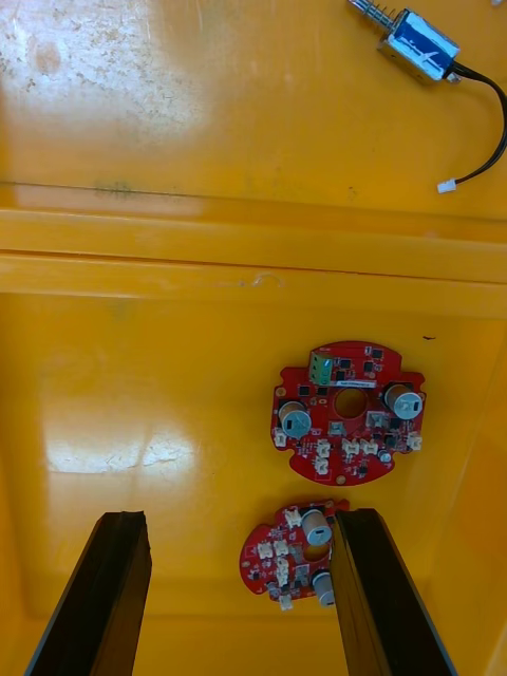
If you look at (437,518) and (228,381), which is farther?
(437,518)

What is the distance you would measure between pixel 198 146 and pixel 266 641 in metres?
0.346

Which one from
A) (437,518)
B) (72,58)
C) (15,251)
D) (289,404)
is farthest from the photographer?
(437,518)

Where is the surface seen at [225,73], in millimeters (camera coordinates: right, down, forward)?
(-8, -118, 191)

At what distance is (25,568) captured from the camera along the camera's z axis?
294mm

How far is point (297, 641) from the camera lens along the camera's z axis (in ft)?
1.024

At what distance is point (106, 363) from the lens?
0.781 ft

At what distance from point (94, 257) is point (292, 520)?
0.205 metres

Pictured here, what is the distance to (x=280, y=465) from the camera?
26.7 cm

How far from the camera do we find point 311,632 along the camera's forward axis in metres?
0.316

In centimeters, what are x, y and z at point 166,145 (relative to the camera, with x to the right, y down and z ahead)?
(-3.7, -8.8, 20.0)

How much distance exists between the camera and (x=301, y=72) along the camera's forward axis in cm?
19.1

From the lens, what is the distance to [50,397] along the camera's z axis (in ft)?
0.804

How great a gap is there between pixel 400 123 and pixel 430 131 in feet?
0.051

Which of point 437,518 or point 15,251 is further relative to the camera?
point 437,518

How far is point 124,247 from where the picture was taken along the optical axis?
0.152m

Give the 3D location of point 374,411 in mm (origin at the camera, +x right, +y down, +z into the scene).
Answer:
(78, 50, 247)

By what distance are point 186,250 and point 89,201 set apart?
0.077 m

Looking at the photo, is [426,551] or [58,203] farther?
[426,551]

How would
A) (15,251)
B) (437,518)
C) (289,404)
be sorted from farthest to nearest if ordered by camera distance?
(437,518)
(289,404)
(15,251)

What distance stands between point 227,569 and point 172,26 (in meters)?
0.333

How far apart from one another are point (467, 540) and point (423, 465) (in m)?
0.058

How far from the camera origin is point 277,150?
0.203 meters
